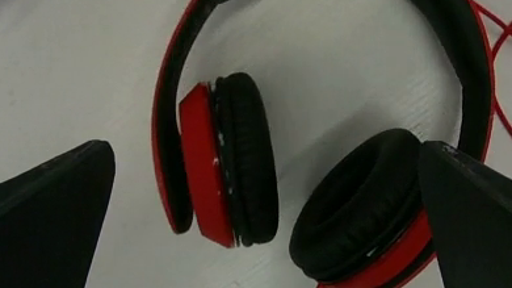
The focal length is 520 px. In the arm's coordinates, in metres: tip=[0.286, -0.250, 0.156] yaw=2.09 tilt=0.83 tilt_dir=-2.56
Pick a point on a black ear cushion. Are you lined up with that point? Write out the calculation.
Black ear cushion: at (366, 200)
Spot straight below the gripper: (295, 107)
Offset right in the picture ~ 0.036 m
Offset up in the picture ~ -0.034 m
Picture right, in the arm's axes = (cos(yaw), sin(yaw)) = (cos(2.09), sin(2.09)) = (-0.496, 0.868)
Picture up, in the arm's axes = (-sin(yaw), cos(yaw)) = (-0.868, -0.496)
Move = offset right * picture right + offset up * picture up = 0.036 * (-0.496, 0.868) + (-0.034) * (-0.868, -0.496) = (0.012, 0.048) m
New position = tip + move = (0.286, -0.250) + (0.012, 0.048) = (0.298, -0.202) m
Length of the move = sqrt(0.012**2 + 0.048**2) = 0.049 m
Lined up (within 0.02 m)? 0.049 >= 0.02, so no
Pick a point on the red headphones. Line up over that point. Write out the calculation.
Red headphones: at (361, 233)
Spot straight below the gripper: (295, 107)
Offset right in the picture ~ 0.033 m
Offset up in the picture ~ -0.048 m
Picture right, in the arm's axes = (cos(yaw), sin(yaw)) = (cos(2.09), sin(2.09)) = (-0.496, 0.868)
Picture up, in the arm's axes = (-sin(yaw), cos(yaw)) = (-0.868, -0.496)
Move = offset right * picture right + offset up * picture up = 0.033 * (-0.496, 0.868) + (-0.048) * (-0.868, -0.496) = (0.025, 0.052) m
New position = tip + move = (0.286, -0.250) + (0.025, 0.052) = (0.311, -0.198) m
Length of the move = sqrt(0.025**2 + 0.052**2) = 0.058 m
Lined up before moving (within 0.02 m)? 0.058 >= 0.02, so no
